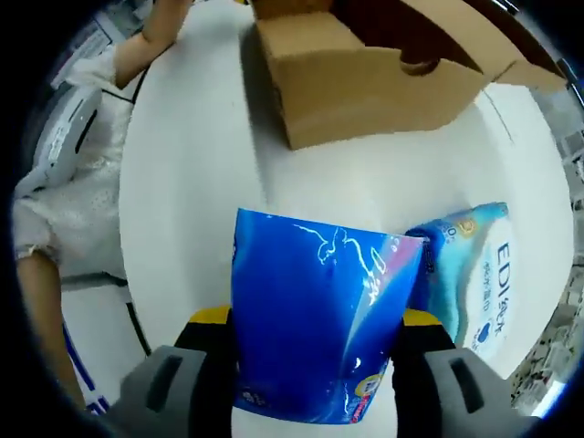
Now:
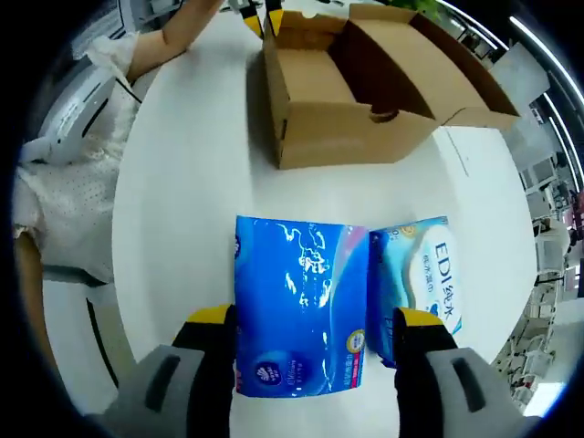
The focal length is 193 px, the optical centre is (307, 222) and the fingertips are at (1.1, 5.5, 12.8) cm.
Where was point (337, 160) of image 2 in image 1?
[366, 127]
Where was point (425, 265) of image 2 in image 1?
[485, 277]
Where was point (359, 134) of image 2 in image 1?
[388, 93]
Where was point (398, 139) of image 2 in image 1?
[443, 96]
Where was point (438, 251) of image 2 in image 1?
[500, 256]
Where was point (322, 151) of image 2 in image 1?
[341, 119]
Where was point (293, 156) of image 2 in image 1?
[303, 129]
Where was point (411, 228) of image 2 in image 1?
[470, 224]
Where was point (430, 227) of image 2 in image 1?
[492, 223]
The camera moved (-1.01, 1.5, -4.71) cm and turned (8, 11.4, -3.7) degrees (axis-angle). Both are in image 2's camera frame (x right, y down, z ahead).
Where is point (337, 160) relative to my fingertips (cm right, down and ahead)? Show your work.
In image 1: (366, 127)
Lens distortion: too large to triangulate
Depth: about 20.0 cm
Right of the camera: about 3.2 cm
Down from the camera: about -6.8 cm
From the fingertips = (right, down, depth) - fingertips = (3.2, -6.8, 20.0) - (1.1, 5.5, 12.8) = (2.1, -12.3, 7.2) cm
If I closed now, would that point be between the fingertips? no
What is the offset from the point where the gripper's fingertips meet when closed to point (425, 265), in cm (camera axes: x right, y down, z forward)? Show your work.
In image 1: (485, 277)
Lens distortion: too large to triangulate
Depth: about 13.8 cm
Right of the camera: about 10.0 cm
Down from the camera: about 3.6 cm
From the fingertips = (right, down, depth) - fingertips = (10.0, 3.6, 13.8) - (1.1, 5.5, 12.8) = (8.9, -1.9, 1.0) cm
If I closed now, would that point be between the fingertips? no
